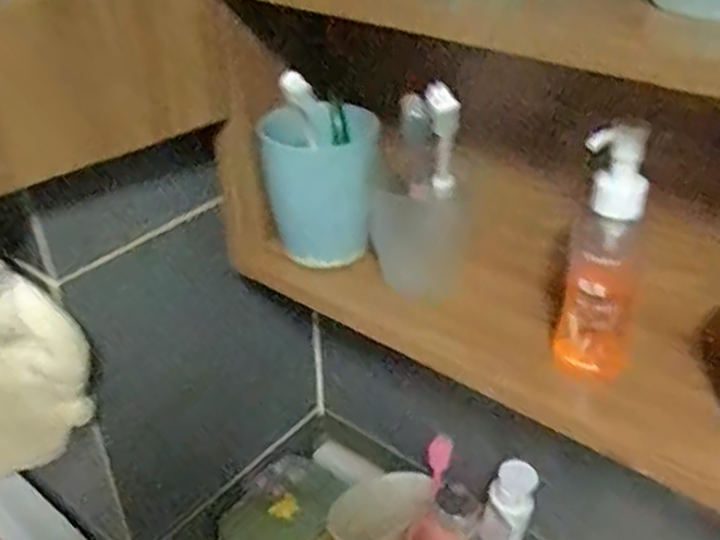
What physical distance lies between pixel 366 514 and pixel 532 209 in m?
0.34

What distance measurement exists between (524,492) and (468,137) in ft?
0.90

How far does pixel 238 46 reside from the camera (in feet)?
1.65

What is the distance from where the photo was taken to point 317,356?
0.78 m

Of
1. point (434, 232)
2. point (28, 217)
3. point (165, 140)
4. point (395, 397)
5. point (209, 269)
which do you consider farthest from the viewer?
point (395, 397)

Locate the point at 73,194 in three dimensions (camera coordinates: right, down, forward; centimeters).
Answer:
(-17.2, -4.6, 45.6)

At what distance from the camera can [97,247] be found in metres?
0.51

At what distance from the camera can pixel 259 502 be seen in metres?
0.74

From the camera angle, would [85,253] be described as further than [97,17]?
Yes

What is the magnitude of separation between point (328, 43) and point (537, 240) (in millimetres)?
207

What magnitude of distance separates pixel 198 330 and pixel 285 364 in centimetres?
12.7

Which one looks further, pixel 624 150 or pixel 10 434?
pixel 10 434

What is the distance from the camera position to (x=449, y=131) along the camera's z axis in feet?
1.34

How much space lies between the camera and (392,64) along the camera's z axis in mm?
542

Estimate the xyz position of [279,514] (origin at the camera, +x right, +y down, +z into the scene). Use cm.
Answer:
(-7.9, 23.9, 74.1)

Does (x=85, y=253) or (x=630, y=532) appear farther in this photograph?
(x=630, y=532)

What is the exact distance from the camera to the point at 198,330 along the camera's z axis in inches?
25.96

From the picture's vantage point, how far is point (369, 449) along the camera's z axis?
861 mm

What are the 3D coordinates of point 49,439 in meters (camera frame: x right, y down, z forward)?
(-0.227, 0.124, 0.554)

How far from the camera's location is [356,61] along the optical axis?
544 mm

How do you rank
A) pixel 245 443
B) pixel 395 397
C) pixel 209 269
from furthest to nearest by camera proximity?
pixel 395 397
pixel 245 443
pixel 209 269

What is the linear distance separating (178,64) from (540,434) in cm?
41.8

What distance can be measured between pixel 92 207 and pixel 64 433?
0.18 m
